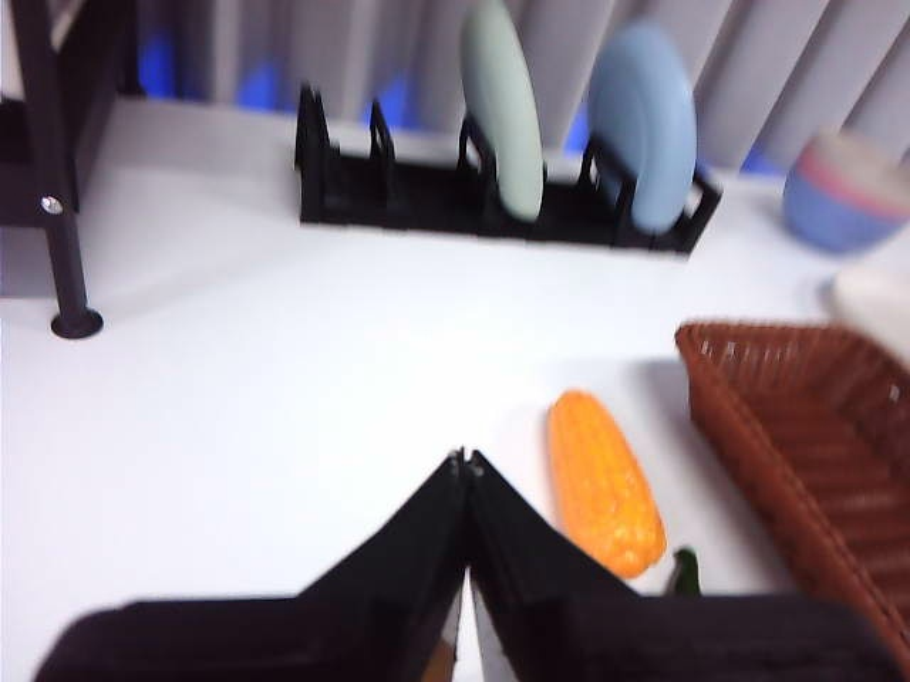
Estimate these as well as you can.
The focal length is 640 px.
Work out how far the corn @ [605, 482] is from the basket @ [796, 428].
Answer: 0.213 m
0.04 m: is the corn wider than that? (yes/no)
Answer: yes
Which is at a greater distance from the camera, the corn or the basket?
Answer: the basket
